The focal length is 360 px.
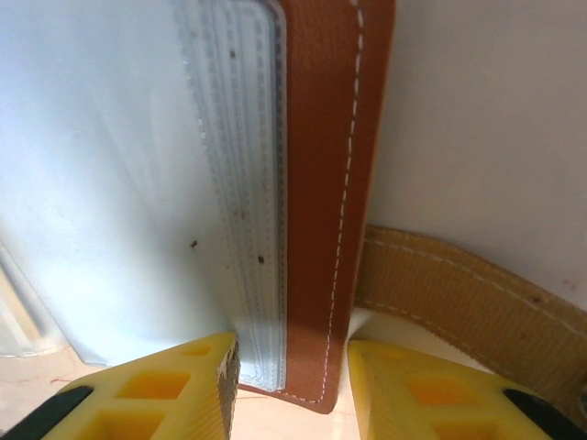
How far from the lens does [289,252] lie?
71 mm

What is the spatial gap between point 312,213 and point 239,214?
0.014 m

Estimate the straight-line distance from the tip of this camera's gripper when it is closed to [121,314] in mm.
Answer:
47

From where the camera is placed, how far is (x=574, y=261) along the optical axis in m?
0.062

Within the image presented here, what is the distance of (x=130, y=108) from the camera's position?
62mm

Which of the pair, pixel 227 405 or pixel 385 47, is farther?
pixel 227 405

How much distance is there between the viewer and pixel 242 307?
84 millimetres

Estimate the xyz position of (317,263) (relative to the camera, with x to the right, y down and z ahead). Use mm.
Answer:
(5, 9, 71)

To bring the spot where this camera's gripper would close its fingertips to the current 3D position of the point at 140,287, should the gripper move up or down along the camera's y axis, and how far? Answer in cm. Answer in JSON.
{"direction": "up", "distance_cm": 1.7}

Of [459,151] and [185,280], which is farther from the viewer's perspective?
[185,280]

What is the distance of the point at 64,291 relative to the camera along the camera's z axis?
9.5cm

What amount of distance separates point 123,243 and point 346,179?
0.173 feet

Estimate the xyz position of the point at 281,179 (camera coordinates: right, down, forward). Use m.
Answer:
(-0.002, -0.007, 0.062)

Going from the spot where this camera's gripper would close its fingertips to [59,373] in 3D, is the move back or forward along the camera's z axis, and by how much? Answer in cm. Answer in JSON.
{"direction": "forward", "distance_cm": 3.3}

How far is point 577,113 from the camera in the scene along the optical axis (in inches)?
1.99

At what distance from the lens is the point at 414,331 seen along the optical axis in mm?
78

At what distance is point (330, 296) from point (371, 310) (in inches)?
0.40

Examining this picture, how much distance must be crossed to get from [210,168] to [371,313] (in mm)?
46

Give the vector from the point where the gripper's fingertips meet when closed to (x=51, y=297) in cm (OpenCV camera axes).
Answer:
(-6.7, -1.2, 0.4)

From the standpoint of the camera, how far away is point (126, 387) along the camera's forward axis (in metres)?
0.065

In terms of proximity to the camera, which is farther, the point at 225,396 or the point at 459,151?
the point at 225,396

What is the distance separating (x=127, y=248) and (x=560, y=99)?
0.085 meters

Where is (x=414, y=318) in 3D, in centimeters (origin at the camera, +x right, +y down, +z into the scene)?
(2.5, 2.0, 7.5)

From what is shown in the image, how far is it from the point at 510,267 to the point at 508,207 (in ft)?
0.040

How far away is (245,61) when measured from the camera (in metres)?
0.053
